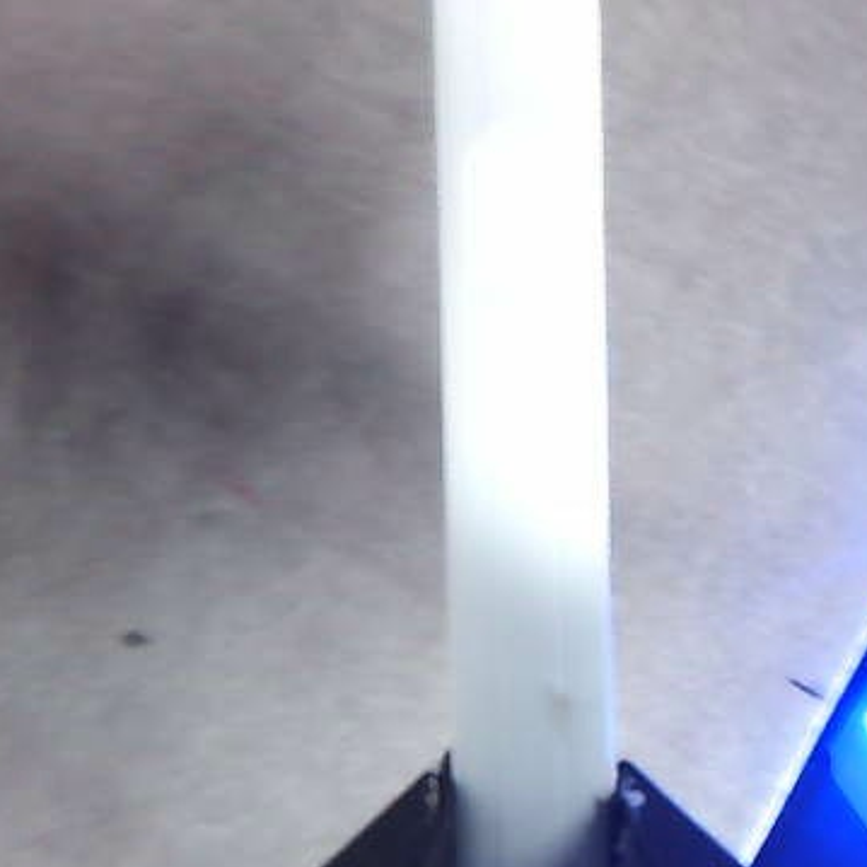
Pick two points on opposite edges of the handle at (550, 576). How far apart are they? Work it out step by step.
Actual size ≈ 1.7 cm
Opposite edges: (448, 577), (607, 576)
Size in the image = sqrt((607 - 448)^2 + (577 - 576)^2) = 159 px
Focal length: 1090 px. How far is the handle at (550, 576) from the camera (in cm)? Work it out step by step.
Depth = focal length * actual size / size in the image = 1090 * 1.7 / 159 = 11.7 cm
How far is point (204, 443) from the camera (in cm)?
25.8
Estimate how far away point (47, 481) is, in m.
0.259
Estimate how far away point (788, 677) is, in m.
0.258
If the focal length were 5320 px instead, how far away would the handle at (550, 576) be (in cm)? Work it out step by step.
Depth = focal length * actual size / size in the image = 5320 * 1.7 / 159 = 56.9 cm
